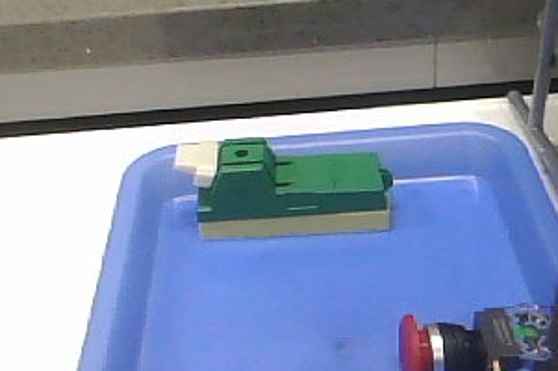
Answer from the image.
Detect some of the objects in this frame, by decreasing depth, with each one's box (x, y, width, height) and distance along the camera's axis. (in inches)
1. white plastic part: [174, 141, 47, 46]; 21.6 in
2. green plastic part: [198, 139, 195, 84]; 21.2 in

